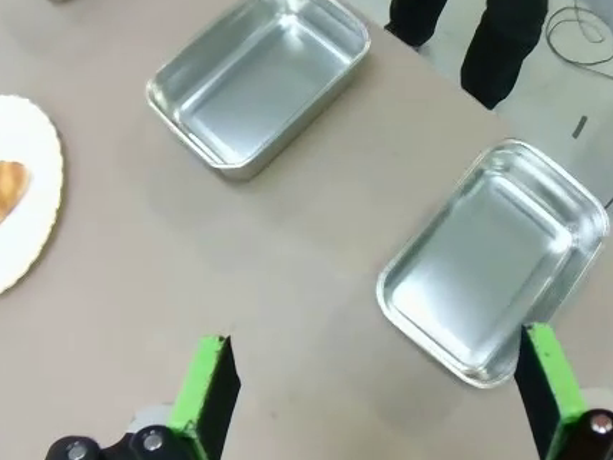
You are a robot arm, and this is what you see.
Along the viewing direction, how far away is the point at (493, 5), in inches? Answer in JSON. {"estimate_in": 38.2}
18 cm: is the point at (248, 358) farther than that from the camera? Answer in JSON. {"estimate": true}
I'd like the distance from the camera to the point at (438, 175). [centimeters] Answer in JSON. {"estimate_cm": 45.2}
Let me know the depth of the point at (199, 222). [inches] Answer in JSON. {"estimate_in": 18.0}
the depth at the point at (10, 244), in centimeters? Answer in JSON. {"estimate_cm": 45.2}
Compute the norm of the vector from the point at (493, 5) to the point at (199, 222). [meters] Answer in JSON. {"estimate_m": 0.850}
